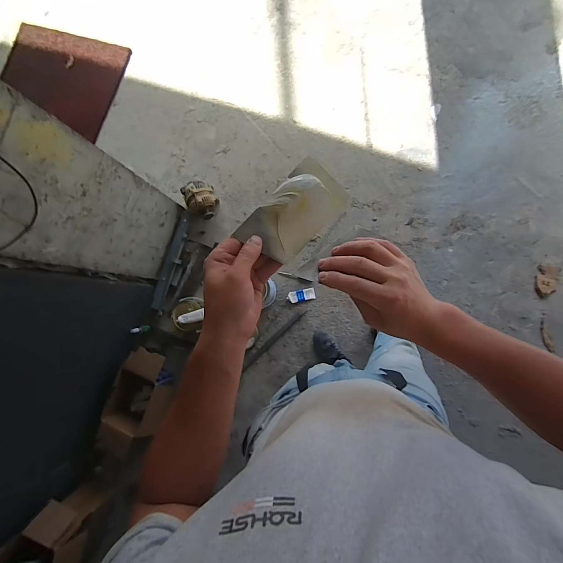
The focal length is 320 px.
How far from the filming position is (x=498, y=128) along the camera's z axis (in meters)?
1.534

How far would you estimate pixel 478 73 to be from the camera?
1553 millimetres

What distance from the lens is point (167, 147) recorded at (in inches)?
68.57

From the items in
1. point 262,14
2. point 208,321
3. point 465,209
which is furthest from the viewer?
point 262,14

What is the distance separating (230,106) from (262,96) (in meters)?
0.182

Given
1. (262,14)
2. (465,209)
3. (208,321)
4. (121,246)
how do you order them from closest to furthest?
(208,321) < (121,246) < (465,209) < (262,14)

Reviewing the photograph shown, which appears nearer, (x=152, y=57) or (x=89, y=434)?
(x=89, y=434)

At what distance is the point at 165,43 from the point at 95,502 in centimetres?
244.5

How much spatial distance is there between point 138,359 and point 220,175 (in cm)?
102.6

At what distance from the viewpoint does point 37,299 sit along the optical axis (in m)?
1.045

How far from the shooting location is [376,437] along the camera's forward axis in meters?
0.347

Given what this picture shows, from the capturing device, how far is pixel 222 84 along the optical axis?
1754 mm

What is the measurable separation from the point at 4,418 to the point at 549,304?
216.6 centimetres

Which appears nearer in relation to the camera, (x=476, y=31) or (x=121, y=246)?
(x=121, y=246)

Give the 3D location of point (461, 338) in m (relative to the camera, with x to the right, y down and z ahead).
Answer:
(0.212, 0.068, 0.376)

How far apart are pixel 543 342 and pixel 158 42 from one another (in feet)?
8.318

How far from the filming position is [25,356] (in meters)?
1.064

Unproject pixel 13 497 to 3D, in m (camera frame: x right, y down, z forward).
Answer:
(-0.966, 0.779, 1.146)

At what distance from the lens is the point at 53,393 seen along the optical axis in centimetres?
121.1

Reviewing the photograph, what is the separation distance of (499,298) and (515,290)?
0.275 feet

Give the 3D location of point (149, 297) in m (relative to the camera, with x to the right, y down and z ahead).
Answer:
(-0.670, 0.083, 1.615)

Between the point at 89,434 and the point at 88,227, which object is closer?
the point at 88,227

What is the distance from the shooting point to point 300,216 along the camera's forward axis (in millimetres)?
389
